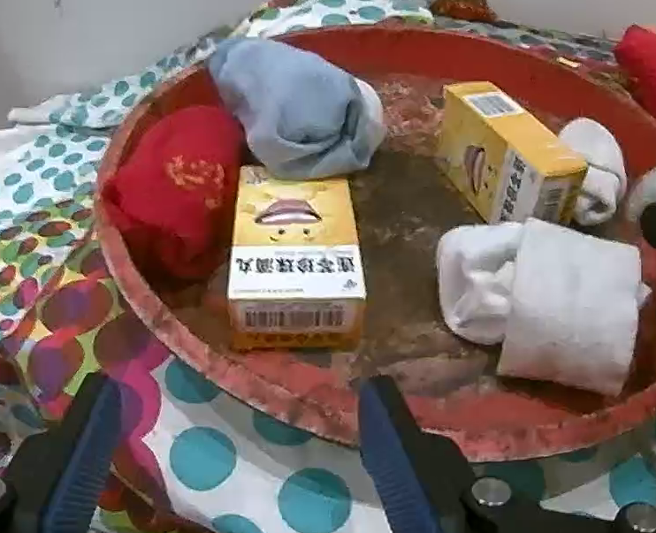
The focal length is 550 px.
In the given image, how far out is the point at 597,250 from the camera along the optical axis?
0.188m

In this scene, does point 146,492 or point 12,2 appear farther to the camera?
point 12,2

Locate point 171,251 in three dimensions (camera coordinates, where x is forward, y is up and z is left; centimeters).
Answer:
(21.0, 0.6, 6.2)

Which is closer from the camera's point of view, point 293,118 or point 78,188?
point 293,118

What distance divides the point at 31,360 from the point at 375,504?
0.505 feet

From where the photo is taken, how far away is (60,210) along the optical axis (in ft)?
1.423

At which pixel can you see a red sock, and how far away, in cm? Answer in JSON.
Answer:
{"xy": [177, 186], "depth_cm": 20.9}

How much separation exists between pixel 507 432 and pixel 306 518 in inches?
2.79

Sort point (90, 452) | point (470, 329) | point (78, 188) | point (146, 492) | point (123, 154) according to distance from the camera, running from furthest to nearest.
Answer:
point (78, 188) → point (123, 154) → point (470, 329) → point (146, 492) → point (90, 452)

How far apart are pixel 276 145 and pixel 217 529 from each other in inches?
6.22

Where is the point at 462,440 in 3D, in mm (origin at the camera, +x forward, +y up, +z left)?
(149, -50, -40)

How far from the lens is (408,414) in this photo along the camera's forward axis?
0.102 metres

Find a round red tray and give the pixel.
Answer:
[424, 430]

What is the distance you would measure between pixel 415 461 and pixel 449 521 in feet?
0.050

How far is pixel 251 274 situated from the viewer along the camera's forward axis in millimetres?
202

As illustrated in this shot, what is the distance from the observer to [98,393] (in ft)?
0.330

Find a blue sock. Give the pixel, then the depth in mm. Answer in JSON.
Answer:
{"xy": [301, 116], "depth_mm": 229}

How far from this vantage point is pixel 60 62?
0.667 metres

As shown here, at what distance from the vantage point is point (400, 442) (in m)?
0.094

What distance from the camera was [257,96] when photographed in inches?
9.43
